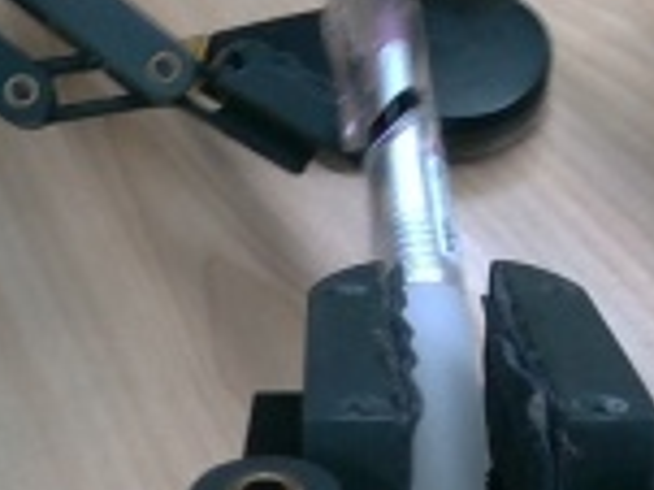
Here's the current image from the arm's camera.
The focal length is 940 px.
the spot at (x=352, y=119) camera range: 5 inches
dist the spot at (x=439, y=474) to the spot at (x=2, y=340): 6 inches
dist the spot at (x=534, y=36) to the spot at (x=439, y=418): 6 inches
depth difference (the spot at (x=534, y=36) farther than the spot at (x=318, y=422)): 6 inches
